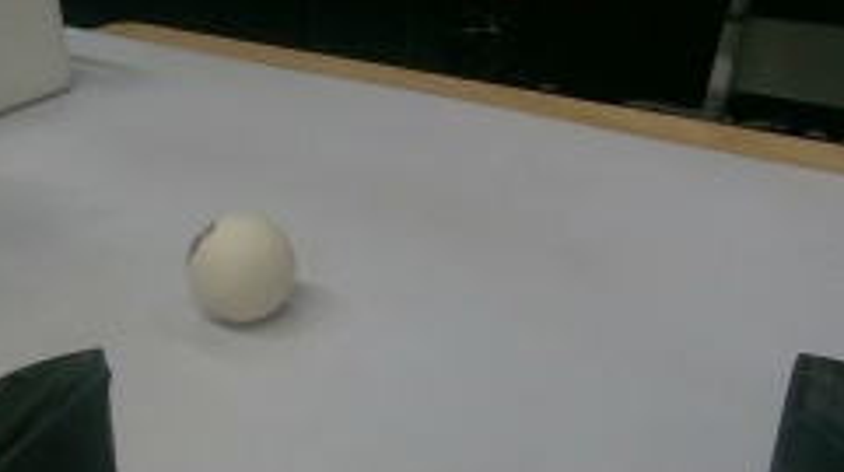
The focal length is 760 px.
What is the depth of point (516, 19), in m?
1.813
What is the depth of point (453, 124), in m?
0.445
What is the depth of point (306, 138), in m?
0.433
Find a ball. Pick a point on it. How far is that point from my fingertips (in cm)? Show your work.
Where the fingertips would meet: pixel (423, 393), depth ≈ 11.2 cm
Ball: pixel (243, 270), depth ≈ 26.5 cm
Ahead = object depth − fingertip depth = 26.5 − 11.2 = 15.3 cm
Right of the fingertips ≈ -5.0 cm
Down from the fingertips ≈ -3.4 cm
Distance = √(ahead² + right² + down²) = √(15.3² + (-5.0)² + (-3.4)²) = 16.5 cm
